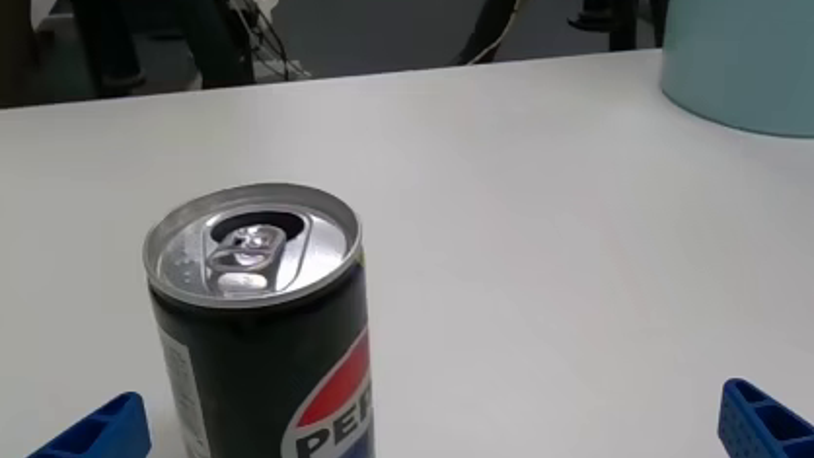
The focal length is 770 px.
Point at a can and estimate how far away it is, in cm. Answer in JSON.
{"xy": [263, 334], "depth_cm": 16.6}
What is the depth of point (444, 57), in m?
3.055
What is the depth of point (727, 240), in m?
0.364
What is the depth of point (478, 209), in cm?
39.0
